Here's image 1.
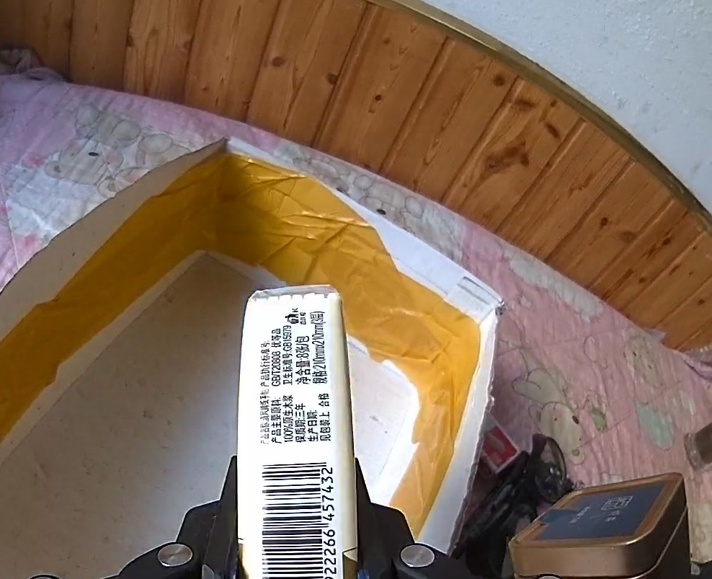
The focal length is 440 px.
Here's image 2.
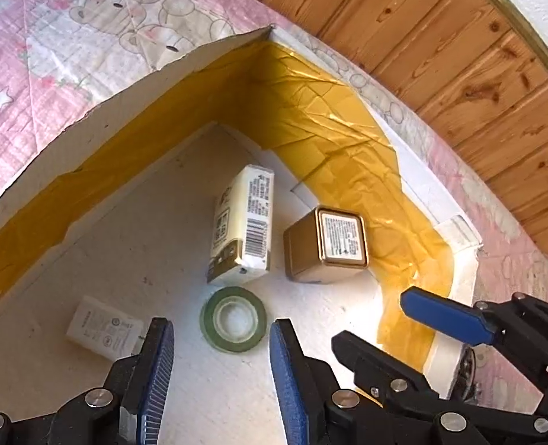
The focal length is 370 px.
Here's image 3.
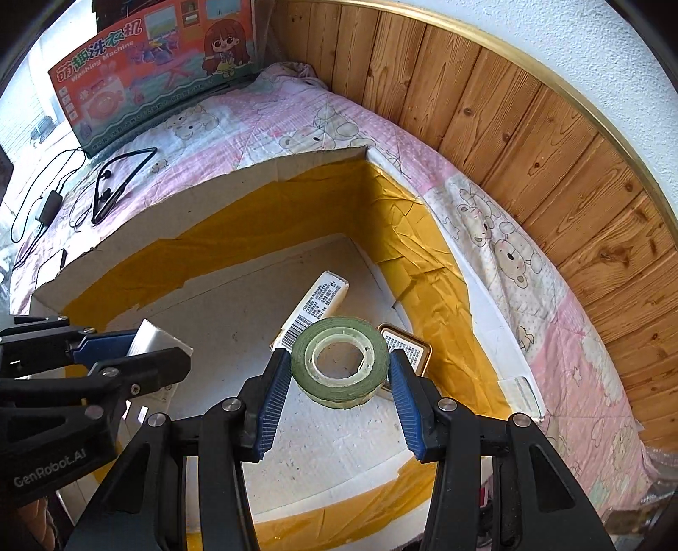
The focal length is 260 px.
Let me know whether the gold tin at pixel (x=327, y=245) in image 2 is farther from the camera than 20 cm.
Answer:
yes
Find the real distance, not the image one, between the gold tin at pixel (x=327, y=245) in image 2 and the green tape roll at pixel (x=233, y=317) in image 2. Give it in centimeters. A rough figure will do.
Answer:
The green tape roll at pixel (x=233, y=317) in image 2 lies at a distance from the gold tin at pixel (x=327, y=245) in image 2 of about 9 cm.
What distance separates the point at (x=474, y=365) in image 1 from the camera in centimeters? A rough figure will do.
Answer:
The z-distance from the camera to the point at (x=474, y=365) in image 1 is 27 cm.
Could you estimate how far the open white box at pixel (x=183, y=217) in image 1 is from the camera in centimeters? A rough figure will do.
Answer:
The estimated depth of the open white box at pixel (x=183, y=217) in image 1 from the camera is 30 cm.
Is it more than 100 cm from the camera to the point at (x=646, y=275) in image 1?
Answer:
no
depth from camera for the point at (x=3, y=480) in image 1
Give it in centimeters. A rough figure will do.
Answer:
The distance between the lens and the point at (x=3, y=480) in image 1 is 19 cm.
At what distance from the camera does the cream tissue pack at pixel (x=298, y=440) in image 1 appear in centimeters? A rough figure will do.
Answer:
From where the picture was taken, the cream tissue pack at pixel (x=298, y=440) in image 1 is about 8 cm away.
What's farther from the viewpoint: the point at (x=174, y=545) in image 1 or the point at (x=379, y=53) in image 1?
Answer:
Between the point at (x=174, y=545) in image 1 and the point at (x=379, y=53) in image 1, the one lying at greater depth is the point at (x=379, y=53) in image 1.
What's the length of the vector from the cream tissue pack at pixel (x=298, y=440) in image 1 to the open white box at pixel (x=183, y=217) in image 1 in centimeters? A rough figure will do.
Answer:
distance from the cream tissue pack at pixel (x=298, y=440) in image 1 to the open white box at pixel (x=183, y=217) in image 1 is roughly 26 cm
